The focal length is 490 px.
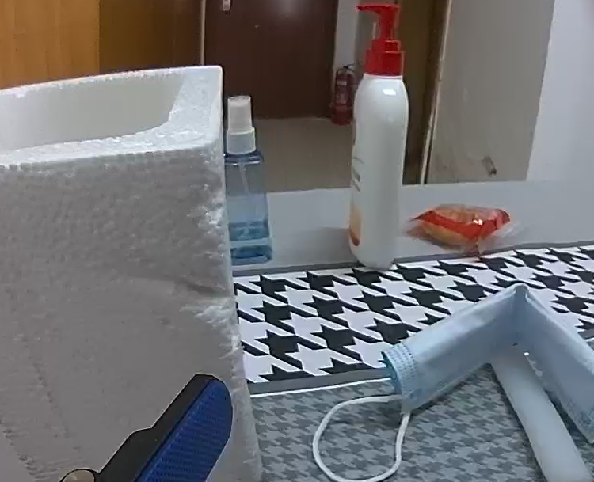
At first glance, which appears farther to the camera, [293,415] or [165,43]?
[165,43]

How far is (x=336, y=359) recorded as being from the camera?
0.946ft

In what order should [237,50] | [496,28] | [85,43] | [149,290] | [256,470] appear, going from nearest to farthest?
[149,290]
[256,470]
[85,43]
[496,28]
[237,50]

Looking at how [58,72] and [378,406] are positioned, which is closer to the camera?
[378,406]

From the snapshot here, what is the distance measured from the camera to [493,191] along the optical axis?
51.6cm

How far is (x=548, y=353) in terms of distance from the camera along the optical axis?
22.7 cm

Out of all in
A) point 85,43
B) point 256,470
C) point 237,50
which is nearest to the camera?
point 256,470

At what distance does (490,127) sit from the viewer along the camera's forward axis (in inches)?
62.23

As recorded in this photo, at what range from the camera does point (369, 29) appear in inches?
127.18

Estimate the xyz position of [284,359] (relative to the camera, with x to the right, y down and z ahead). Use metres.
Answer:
(-0.009, 0.071, 0.291)

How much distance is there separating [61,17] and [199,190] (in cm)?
133.7

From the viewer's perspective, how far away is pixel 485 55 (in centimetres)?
157.6

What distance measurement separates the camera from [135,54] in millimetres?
1599

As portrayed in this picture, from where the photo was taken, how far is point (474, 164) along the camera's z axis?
1.744 meters

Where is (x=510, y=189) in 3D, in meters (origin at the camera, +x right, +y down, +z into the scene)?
(0.244, -0.060, 0.522)

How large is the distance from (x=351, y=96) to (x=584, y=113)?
2.509m

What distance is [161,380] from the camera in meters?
0.160

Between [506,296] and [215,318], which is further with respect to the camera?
[506,296]

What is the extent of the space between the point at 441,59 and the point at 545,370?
2.005m

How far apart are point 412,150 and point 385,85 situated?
264.2 centimetres

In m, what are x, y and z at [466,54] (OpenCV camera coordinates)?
(0.639, -0.745, 1.736)

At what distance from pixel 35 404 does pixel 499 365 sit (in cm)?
24.2

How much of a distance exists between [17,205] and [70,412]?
80mm
